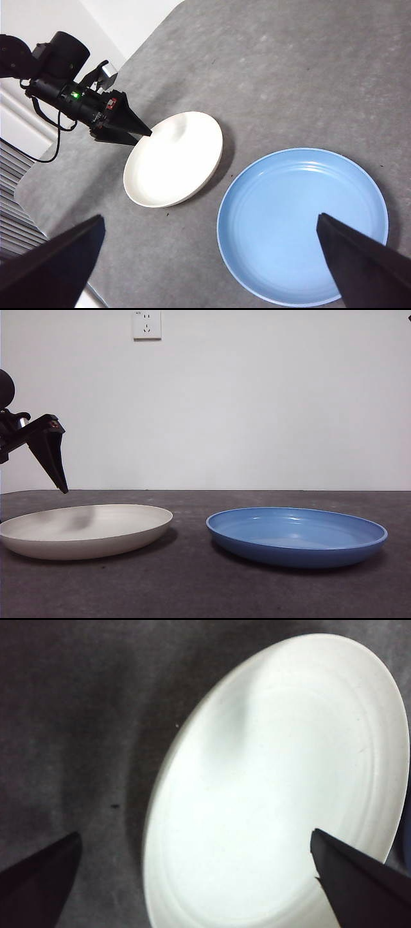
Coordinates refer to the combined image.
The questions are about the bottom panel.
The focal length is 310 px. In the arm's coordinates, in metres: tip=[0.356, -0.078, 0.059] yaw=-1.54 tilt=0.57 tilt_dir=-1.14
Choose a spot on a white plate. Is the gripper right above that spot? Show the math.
White plate: at (274, 792)
Going straight down, the gripper lands at: (167, 818)
Error right in the image ≈ 0.073 m
Error up in the image ≈ 0.003 m
Image right, in the arm's axes = (cos(yaw), sin(yaw)) = (cos(-1.54), sin(-1.54)) = (0.031, -1.000)
Image up, in the arm's axes = (-sin(yaw), cos(yaw)) = (1.000, 0.031)
Move = error right × image right + error up × image up = 0.073 × (0.031, -1.000) + 0.003 × (1.000, 0.031) = (0.005, -0.073) m
New position = tip + move = (0.356, -0.078) + (0.005, -0.073) = (0.361, -0.151) m
Length of the move = √(0.005² + (-0.073)²) = 0.073 m
Lined up (within 0.02 m)? 0.073 ≥ 0.02, so no
